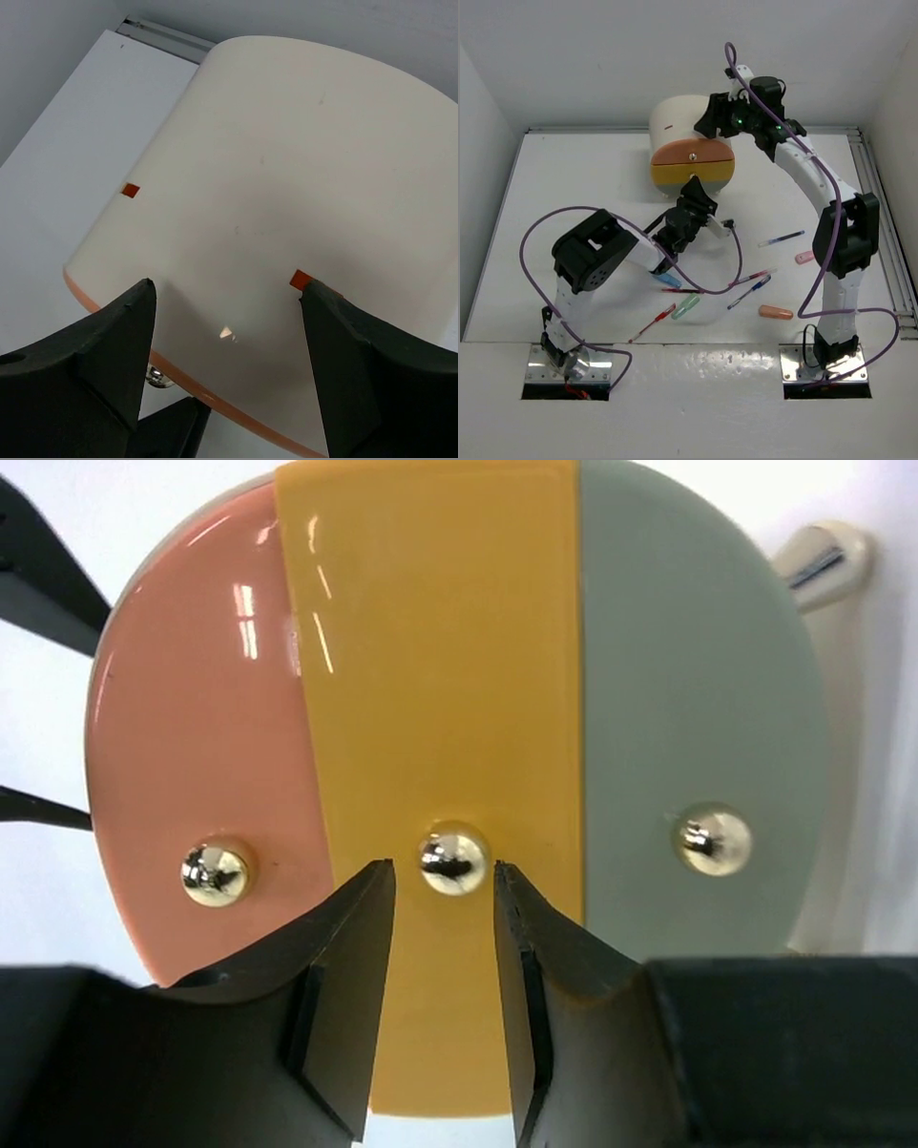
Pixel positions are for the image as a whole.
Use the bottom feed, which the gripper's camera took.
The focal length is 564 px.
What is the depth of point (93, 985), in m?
0.039
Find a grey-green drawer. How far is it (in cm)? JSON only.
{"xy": [697, 690], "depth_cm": 16.3}
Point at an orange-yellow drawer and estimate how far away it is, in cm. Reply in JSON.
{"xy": [431, 661], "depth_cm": 16.2}
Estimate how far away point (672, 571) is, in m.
0.155
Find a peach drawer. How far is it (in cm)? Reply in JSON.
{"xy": [201, 718], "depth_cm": 16.8}
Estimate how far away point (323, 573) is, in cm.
15.6
